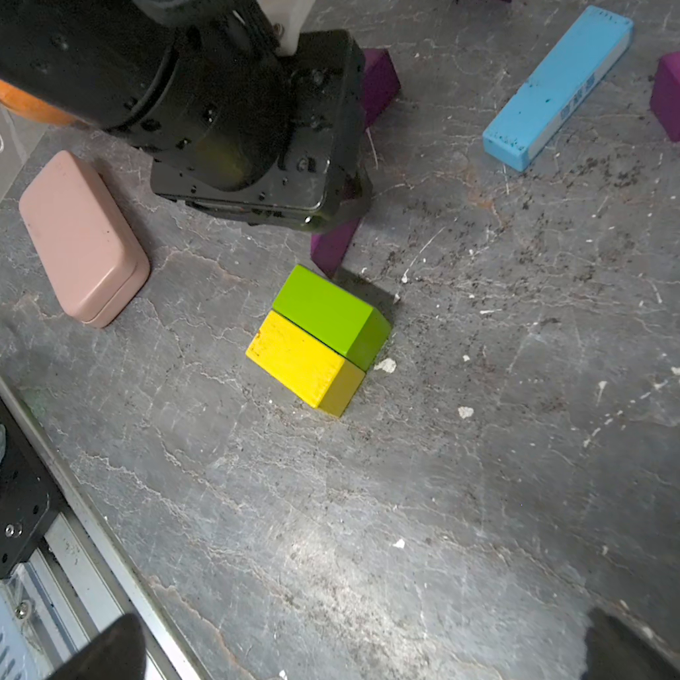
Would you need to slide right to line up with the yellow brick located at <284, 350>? No.
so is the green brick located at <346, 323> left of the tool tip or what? Yes.
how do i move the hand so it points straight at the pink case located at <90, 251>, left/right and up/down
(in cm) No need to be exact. You'd go 22 centimetres to the left and 2 centimetres up.
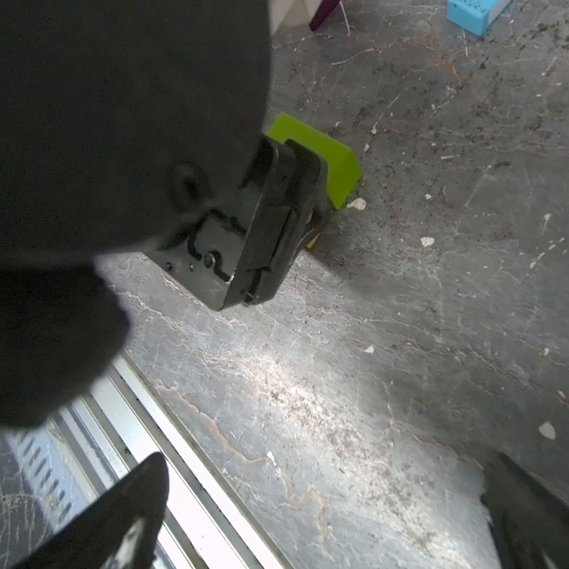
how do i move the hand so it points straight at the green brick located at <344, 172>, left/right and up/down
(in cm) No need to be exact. You'd go 1 centimetre to the right and 6 centimetres up.
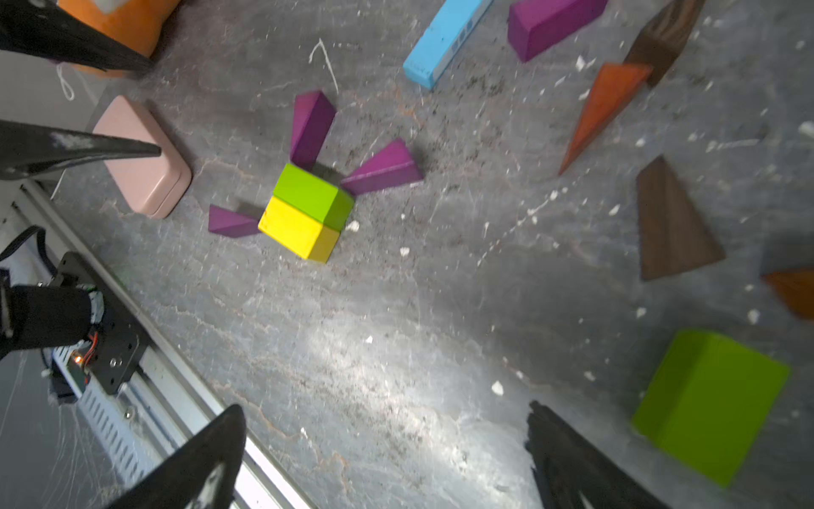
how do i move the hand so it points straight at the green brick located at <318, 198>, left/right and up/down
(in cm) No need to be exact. You'd go 6 centimetres to the left and 2 centimetres up.
